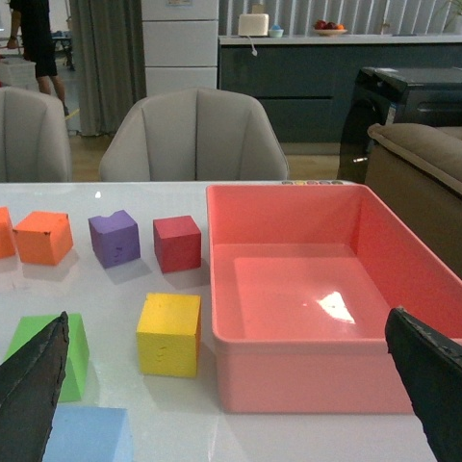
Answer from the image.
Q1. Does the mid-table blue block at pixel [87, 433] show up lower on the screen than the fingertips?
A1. yes

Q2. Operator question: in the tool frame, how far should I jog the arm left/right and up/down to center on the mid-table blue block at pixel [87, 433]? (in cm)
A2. left 8 centimetres; down 20 centimetres

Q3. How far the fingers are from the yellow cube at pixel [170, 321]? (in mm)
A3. roughly 293 millimetres

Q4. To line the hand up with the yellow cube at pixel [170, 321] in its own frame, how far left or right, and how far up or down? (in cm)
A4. left 2 centimetres; down 20 centimetres

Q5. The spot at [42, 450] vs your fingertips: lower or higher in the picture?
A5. lower

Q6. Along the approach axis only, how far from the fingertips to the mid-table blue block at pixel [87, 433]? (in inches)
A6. roughly 4 inches

